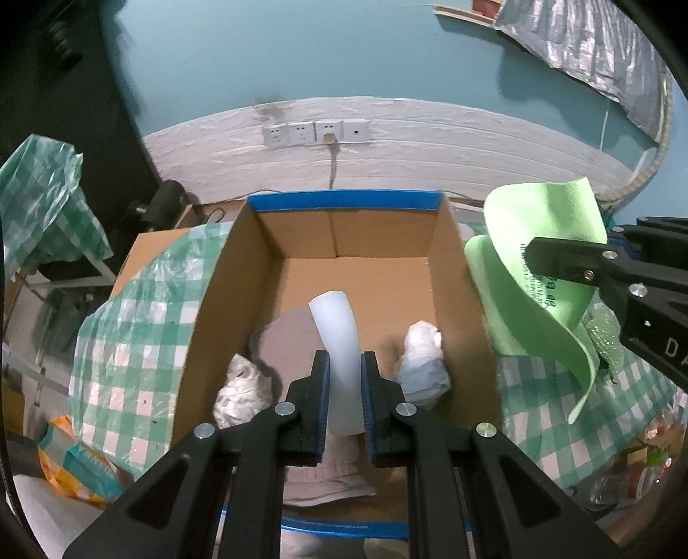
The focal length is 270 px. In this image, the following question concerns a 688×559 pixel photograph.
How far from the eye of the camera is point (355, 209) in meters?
0.286

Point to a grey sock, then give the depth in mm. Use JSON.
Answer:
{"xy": [292, 340], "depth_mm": 260}

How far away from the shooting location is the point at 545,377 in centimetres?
24.9

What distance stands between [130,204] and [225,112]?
46.9cm

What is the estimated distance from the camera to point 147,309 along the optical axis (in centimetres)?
32.4

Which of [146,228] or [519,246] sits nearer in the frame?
[519,246]

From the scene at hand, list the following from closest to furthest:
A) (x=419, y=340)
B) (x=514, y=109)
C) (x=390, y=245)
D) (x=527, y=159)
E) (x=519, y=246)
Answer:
(x=519, y=246) → (x=419, y=340) → (x=390, y=245) → (x=514, y=109) → (x=527, y=159)

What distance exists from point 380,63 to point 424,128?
252 millimetres

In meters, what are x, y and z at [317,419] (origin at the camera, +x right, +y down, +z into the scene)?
(-0.008, 0.041, 0.077)

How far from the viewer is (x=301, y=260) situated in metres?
0.361

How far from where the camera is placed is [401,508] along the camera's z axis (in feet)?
0.609

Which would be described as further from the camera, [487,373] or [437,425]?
[487,373]

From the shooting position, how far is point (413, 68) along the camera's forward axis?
1.700 feet

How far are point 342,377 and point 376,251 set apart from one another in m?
0.248

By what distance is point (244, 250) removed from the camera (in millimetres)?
281

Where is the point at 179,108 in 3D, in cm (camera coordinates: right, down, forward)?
(-54.0, -60.2, 59.1)

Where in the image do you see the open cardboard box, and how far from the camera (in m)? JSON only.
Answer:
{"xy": [344, 241], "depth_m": 0.333}

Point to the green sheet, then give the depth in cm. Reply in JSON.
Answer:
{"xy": [512, 221], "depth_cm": 11.4}

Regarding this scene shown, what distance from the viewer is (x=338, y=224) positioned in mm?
309

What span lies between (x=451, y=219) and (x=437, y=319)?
0.117m
